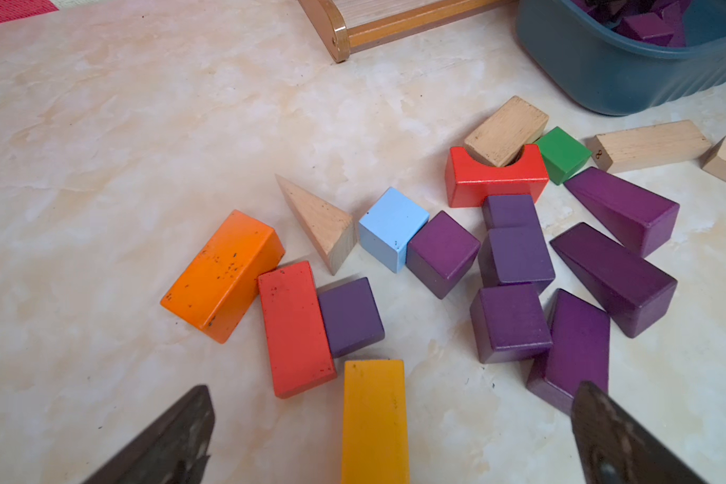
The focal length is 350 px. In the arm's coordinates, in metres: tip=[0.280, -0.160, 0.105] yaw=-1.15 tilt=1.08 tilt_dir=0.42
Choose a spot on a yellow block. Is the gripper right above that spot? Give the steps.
Yellow block: at (376, 436)
Spot straight below the gripper: (389, 424)
Offset right in the image: about -0.006 m
Offset up in the image: about -0.004 m
Image right, in the arm's axes = (cos(yaw), sin(yaw)) = (cos(-1.15), sin(-1.15)) = (0.408, -0.913)
Image up, in the arm's axes = (-sin(yaw), cos(yaw)) = (0.913, 0.408)
Move = offset right * image right + offset up * image up = -0.006 * (0.408, -0.913) + (-0.004) * (0.913, 0.408) = (-0.006, 0.004) m
New position = tip + move = (0.280, -0.160) + (-0.006, 0.004) = (0.274, -0.156) m
Distance to move = sqrt((-0.006)^2 + 0.004^2) = 0.007 m
Lined up (within 0.02 m)? 0.007 < 0.02, so yes
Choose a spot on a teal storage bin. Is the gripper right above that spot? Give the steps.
Teal storage bin: at (656, 75)
Spot straight below the gripper: (389, 424)
Offset right in the image: about 0.182 m
Offset up in the image: about 0.187 m
Image right, in the arm's axes = (cos(yaw), sin(yaw)) = (cos(-1.15), sin(-1.15)) = (0.408, -0.913)
Image up, in the arm's axes = (-sin(yaw), cos(yaw)) = (0.913, 0.408)
Move = offset right * image right + offset up * image up = 0.182 * (0.408, -0.913) + 0.187 * (0.913, 0.408) = (0.245, -0.090) m
New position = tip + move = (0.280, -0.160) + (0.245, -0.090) = (0.525, -0.250) m
Distance to move = sqrt(0.245^2 + (-0.090)^2) = 0.261 m
Lined up (within 0.02 m)? 0.261 >= 0.02, so no
